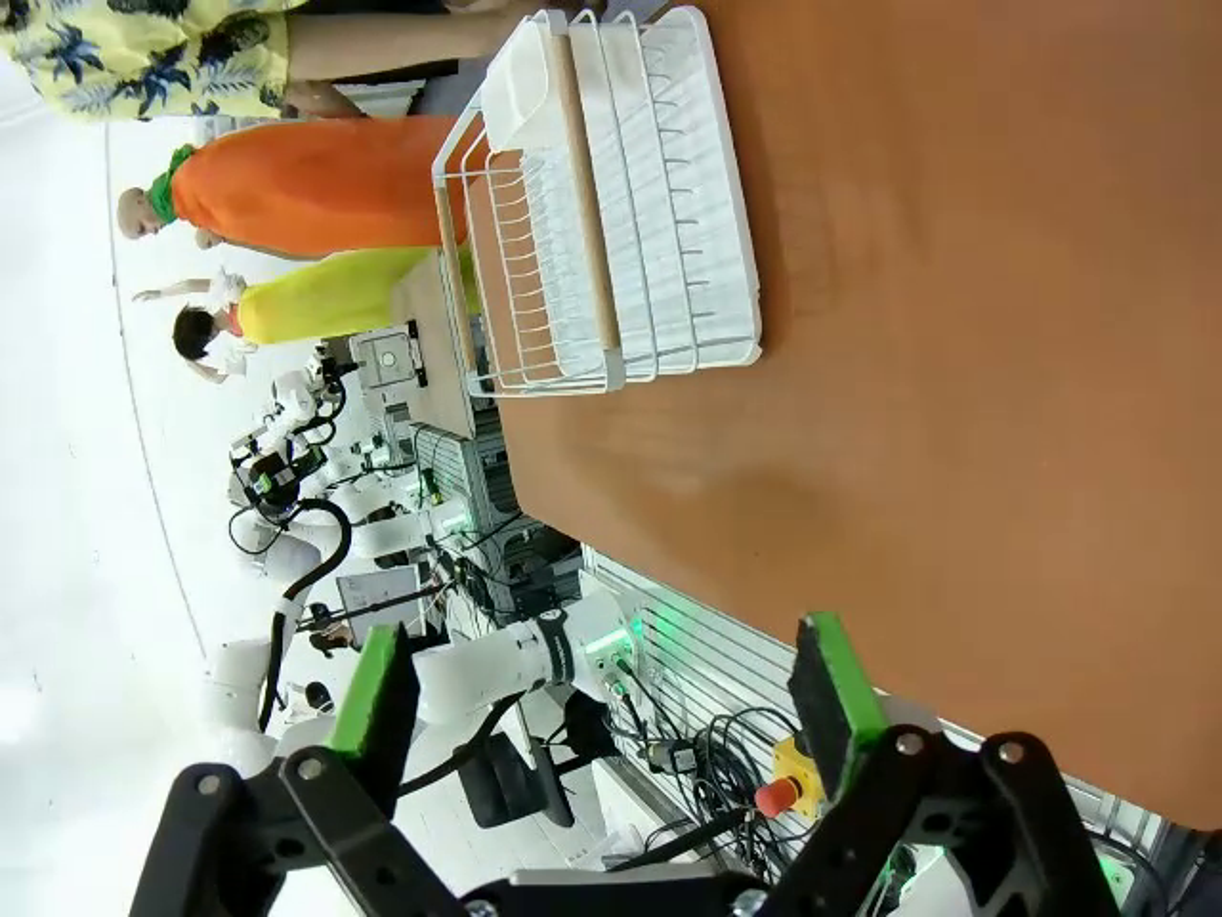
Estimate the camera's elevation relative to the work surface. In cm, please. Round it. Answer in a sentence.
The camera is at 35 centimetres.
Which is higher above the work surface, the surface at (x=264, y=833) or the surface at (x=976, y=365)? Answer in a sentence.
It's the surface at (x=264, y=833).
